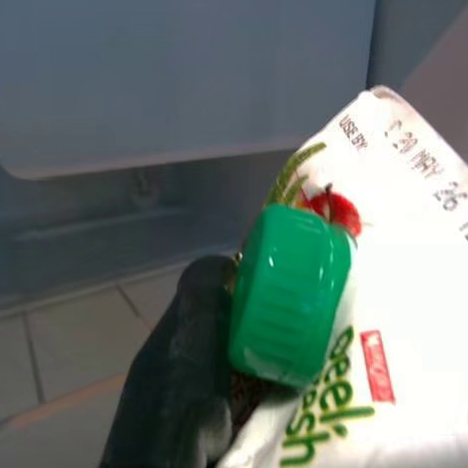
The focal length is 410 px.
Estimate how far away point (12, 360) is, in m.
0.235
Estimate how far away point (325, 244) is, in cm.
6.4
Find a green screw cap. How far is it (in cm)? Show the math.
Pixel: (295, 265)
Edges: (265, 378), (308, 212)
Apparent size = √((308 − 265)² + (378 − 212)²) = 171 px
Actual size ≈ 2.7 cm
Distance from the camera = focal length × actual size ÷ apparent size = 410 × 2.7 ÷ 171 = 6.5 cm
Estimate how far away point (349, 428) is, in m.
0.059
